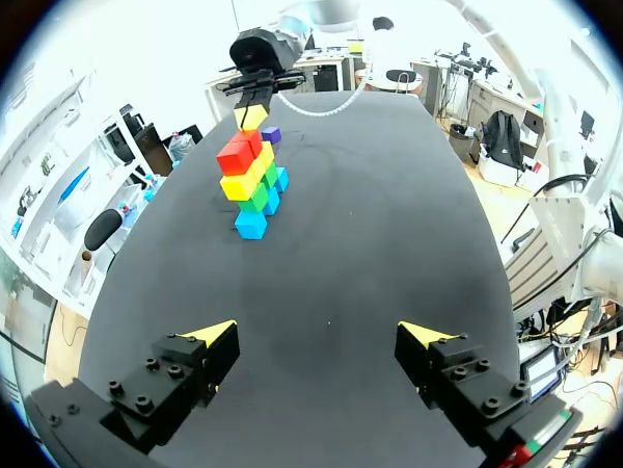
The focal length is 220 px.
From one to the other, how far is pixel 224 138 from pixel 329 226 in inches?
17.68

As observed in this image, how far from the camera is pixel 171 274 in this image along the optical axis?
10.92 inches

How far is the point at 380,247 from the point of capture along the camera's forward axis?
261 mm

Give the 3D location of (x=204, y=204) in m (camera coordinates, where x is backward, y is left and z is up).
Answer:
(-0.366, 0.197, 0.056)

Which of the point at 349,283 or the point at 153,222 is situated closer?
the point at 349,283

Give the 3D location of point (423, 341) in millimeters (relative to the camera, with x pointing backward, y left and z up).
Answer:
(-70, -44, -42)

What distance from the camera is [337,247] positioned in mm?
270

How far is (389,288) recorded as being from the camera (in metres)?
0.226

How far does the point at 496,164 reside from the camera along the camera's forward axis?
121.1cm

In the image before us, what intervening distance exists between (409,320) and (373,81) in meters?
2.204

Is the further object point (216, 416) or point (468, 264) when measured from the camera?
point (468, 264)

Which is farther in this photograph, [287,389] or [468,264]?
[468,264]

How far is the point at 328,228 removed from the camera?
0.955 feet

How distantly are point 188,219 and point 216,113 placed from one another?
2996 mm

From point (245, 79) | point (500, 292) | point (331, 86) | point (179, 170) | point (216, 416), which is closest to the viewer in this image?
point (216, 416)

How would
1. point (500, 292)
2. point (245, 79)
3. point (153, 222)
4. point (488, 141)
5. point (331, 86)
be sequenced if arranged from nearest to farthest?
1. point (500, 292)
2. point (245, 79)
3. point (153, 222)
4. point (488, 141)
5. point (331, 86)

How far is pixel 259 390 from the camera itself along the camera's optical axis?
17.4cm

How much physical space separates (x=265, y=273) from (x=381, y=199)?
0.645 feet

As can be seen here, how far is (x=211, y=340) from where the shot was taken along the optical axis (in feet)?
0.253

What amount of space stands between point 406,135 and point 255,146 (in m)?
0.354

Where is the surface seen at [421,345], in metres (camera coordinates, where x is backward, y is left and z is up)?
(-0.069, -0.042, -0.043)

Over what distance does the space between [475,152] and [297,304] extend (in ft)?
7.000

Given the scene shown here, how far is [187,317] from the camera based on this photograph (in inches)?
9.13
